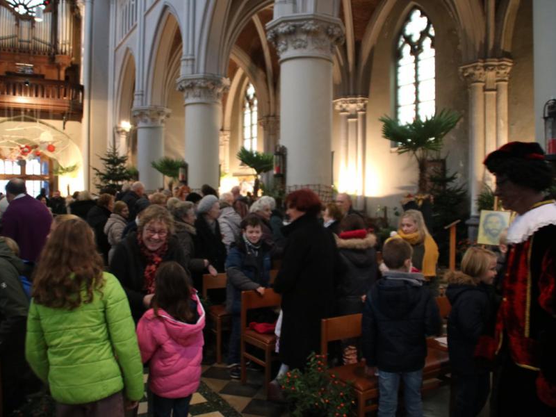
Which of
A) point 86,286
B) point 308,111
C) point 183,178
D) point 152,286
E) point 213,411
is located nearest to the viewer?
point 86,286

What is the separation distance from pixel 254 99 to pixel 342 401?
2173cm

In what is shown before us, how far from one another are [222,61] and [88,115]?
39.0 ft

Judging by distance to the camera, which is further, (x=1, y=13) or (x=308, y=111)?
(x=1, y=13)

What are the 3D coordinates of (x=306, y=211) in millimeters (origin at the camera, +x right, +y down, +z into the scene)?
(217, 24, 4011)

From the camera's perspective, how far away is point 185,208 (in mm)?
5678

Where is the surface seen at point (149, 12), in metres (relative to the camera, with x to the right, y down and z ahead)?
(-4.61, -7.06, 18.51)

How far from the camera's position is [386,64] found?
16.8m

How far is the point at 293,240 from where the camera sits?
3958 millimetres

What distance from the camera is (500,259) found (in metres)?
4.79

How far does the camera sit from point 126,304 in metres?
2.60

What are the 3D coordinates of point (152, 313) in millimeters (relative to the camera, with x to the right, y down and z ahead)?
(-746, 622, 3059)

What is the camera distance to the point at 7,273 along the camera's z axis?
9.23ft

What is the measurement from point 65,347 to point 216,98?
12042mm

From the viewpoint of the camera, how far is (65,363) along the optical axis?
2469mm

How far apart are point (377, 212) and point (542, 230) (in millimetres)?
14633

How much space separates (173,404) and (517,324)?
203cm

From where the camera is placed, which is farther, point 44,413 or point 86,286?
point 44,413

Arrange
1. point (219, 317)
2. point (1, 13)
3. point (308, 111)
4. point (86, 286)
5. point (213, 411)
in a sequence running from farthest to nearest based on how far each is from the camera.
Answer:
1. point (1, 13)
2. point (308, 111)
3. point (219, 317)
4. point (213, 411)
5. point (86, 286)

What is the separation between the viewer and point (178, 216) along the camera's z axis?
5718 millimetres

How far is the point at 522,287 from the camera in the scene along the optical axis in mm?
2404

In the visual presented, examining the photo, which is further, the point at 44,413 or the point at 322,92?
the point at 322,92

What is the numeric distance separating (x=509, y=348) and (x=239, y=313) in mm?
2992
